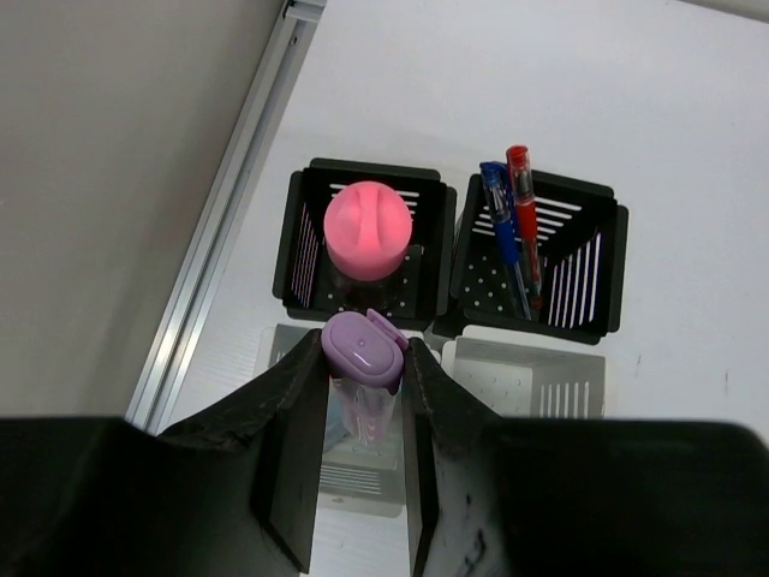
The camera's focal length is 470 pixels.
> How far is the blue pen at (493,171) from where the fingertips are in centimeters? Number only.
13.4
